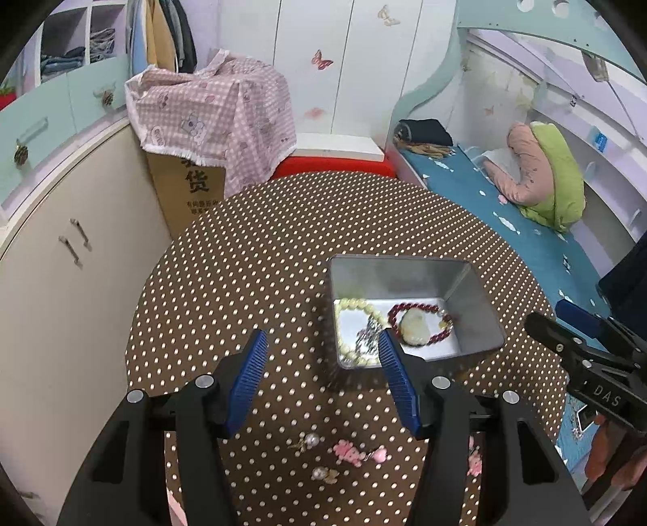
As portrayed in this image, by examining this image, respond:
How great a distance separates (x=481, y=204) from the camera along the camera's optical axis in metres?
1.03

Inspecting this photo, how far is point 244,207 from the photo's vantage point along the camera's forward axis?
0.35 meters

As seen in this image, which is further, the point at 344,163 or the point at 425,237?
the point at 344,163

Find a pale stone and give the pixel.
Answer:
(414, 329)

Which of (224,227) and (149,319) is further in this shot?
(224,227)

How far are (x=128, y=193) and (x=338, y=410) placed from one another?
3.258 ft

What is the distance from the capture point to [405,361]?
0.09 meters

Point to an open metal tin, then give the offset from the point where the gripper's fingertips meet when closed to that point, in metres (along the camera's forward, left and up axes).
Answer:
(473, 291), offset (0.083, -0.146, 0.015)

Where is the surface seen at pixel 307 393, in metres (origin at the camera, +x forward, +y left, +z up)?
(0.195, 0.015, -0.103)

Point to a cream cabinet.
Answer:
[60, 263]

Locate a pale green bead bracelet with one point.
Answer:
(356, 305)

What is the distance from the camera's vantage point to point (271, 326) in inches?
9.16

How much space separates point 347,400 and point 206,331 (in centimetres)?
14.6

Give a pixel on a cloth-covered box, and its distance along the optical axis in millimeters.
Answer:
(210, 113), 649 millimeters

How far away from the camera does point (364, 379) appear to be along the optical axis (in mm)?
170

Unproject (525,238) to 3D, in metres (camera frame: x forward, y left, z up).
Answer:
(0.912, -0.967, 0.159)

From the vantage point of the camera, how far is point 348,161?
1273 millimetres

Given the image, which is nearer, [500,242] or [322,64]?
[500,242]

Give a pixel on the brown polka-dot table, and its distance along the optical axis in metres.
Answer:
(282, 242), 0.308 metres

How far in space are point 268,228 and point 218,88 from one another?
0.67 metres

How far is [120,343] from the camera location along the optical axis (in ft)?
2.19

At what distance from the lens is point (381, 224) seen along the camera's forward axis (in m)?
0.35

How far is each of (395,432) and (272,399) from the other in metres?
0.11
